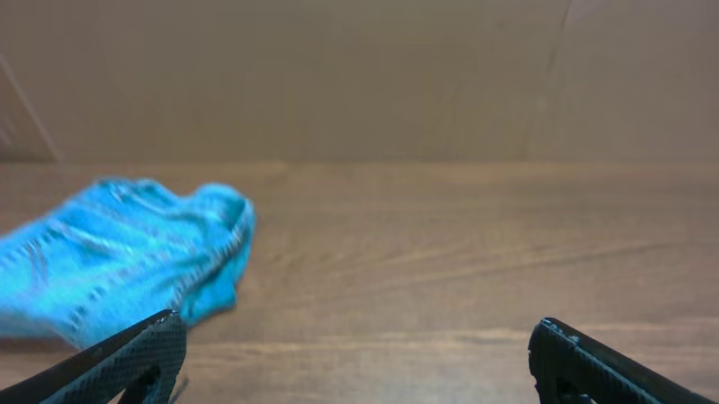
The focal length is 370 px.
lens-to-point 326,256 distance: 43.0 cm
point 624,386 z distance from camera: 6.4 cm
depth reading for point 660,288: 40.2 cm
nearer the camera, point 595,332 or point 343,219: Point 595,332
measured depth of point 470,220: 50.3 cm
point 362,313 depth value: 35.8 cm
est. distance point 595,332 to point 326,256: 28.6 cm
3D distance between point 660,288 and point 343,219: 37.6 cm
